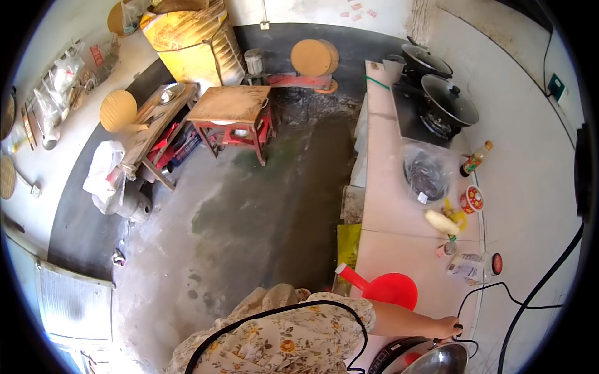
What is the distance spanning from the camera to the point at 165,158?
4.550 ft

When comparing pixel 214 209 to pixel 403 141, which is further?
pixel 214 209

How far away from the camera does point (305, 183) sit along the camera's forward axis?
1.575 meters

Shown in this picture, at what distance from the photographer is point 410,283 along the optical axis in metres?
0.414

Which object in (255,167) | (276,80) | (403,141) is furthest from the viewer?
(276,80)

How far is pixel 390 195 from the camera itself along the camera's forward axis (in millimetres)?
639

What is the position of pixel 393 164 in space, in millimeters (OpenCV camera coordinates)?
(385, -40, 697)

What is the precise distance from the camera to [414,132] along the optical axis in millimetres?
954

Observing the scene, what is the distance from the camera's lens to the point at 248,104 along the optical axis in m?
1.240

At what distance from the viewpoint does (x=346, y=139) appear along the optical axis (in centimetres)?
174.2

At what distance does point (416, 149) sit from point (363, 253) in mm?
394

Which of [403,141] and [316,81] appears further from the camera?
[316,81]

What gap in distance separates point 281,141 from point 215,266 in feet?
4.100

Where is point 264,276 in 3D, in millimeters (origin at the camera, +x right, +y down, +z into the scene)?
(-224, 732, 1231)

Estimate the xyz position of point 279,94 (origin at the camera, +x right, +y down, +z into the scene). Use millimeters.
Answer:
(-187, -913, 2072)

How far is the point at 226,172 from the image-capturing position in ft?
5.360

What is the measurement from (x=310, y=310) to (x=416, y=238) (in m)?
0.534

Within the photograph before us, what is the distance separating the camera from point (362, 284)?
1.496ft

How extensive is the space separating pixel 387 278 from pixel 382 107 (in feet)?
2.635

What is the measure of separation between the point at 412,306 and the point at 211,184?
64.32 inches

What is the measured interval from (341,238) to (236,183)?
0.955 metres

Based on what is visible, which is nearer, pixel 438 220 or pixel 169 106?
pixel 438 220

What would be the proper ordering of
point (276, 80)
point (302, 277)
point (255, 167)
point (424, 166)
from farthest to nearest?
1. point (276, 80)
2. point (255, 167)
3. point (302, 277)
4. point (424, 166)
